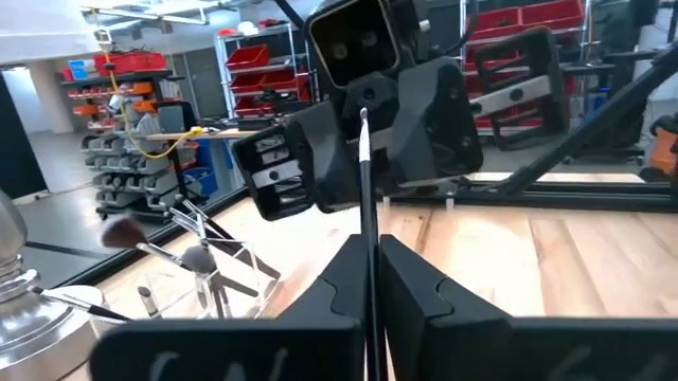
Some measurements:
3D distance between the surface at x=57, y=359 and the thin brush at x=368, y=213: 34.5 cm
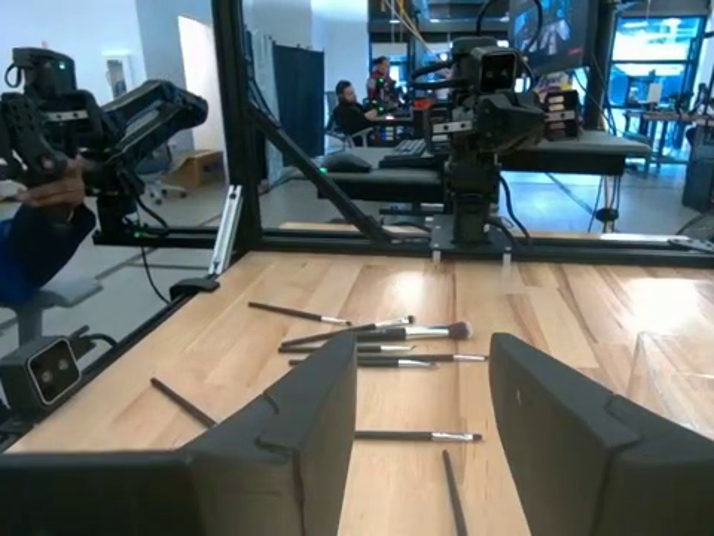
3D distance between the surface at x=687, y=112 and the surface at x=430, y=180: 436.6 cm
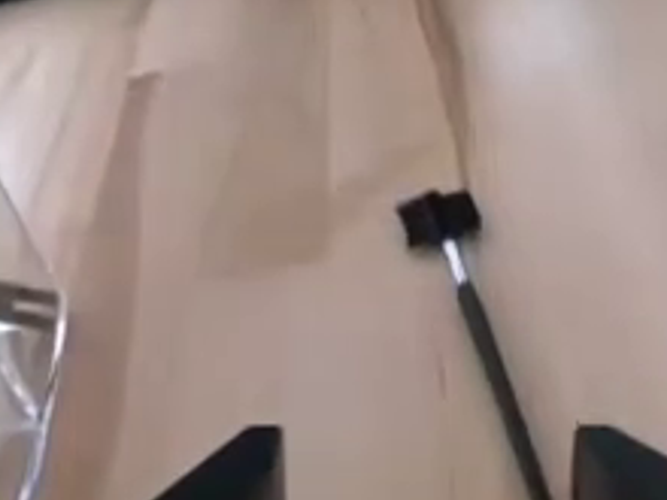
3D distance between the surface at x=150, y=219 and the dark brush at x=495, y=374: 15.5 cm
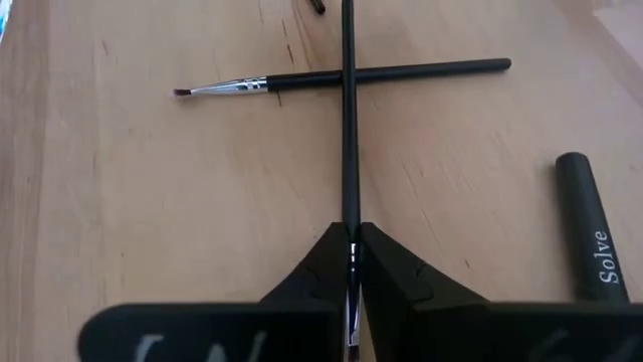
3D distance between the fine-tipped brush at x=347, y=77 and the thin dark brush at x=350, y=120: 1.7 cm
